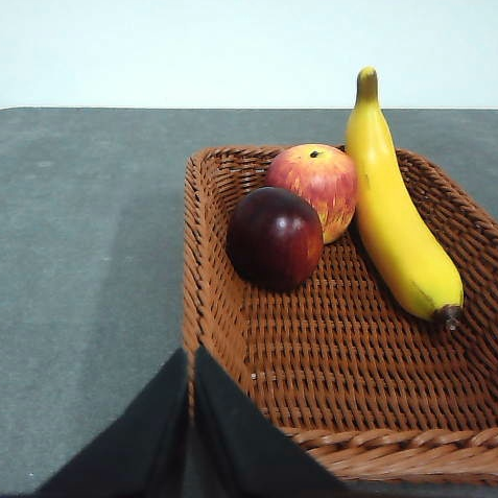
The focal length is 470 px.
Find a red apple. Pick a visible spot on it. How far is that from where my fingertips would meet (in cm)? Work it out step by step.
Where the fingertips would meet: pixel (195, 361), depth ≈ 12.3 cm
Red apple: pixel (316, 171), depth ≈ 33.1 cm
Ahead = object depth - fingertip depth = 33.1 - 12.3 = 20.8 cm
Right of the fingertips ≈ 8.6 cm
Down from the fingertips ≈ -8.3 cm
Distance = sqrt(ahead^2 + right^2 + down^2) = sqrt(20.8^2 + 8.6^2 + (-8.3)^2) = 24.0 cm
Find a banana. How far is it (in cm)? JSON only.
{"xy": [421, 276], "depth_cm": 28.3}
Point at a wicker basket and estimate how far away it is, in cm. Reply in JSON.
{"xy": [388, 398], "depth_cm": 25.0}
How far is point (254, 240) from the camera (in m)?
0.300
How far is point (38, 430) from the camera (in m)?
0.240
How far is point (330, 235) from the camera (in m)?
0.346
